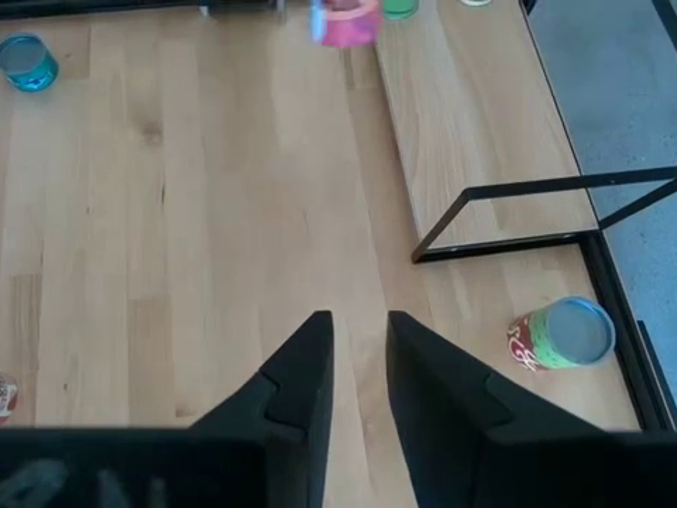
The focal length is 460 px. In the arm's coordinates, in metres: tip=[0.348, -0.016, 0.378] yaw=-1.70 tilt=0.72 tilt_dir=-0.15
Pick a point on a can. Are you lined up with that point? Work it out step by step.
Can: at (559, 336)
Going straight down, the gripper lands at: (311, 398)
Gap right in the image: about 0.228 m
Gap up in the image: about 0.051 m
Image right, in the arm's axes = (cos(yaw), sin(yaw)) = (cos(-1.70), sin(-1.70)) = (-0.129, -0.992)
Image up, in the arm's axes = (-sin(yaw), cos(yaw)) = (0.992, -0.129)
Move = gap right * image right + gap up * image up = 0.228 * (-0.129, -0.992) + 0.051 * (0.992, -0.129) = (0.021, -0.233) m
Goal = tip + move = (0.348, -0.016) + (0.021, -0.233) = (0.369, -0.249) m
Length of the move = sqrt(0.021^2 + (-0.233)^2) = 0.234 m
Lined up (within 0.02 m)? 0.234 >= 0.02, so no
